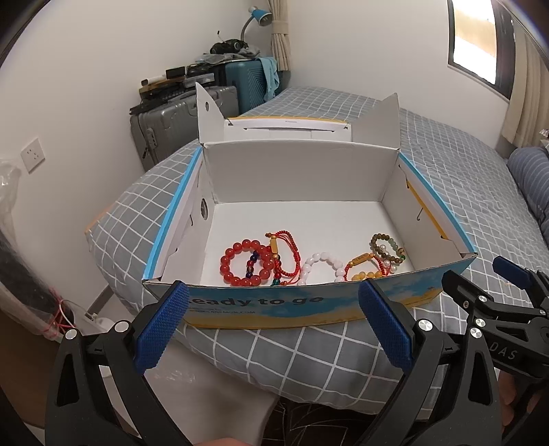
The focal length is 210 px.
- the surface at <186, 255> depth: 23 cm
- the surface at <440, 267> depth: 15 cm
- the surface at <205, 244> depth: 31 cm
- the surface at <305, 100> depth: 97 cm
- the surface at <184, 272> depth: 22 cm
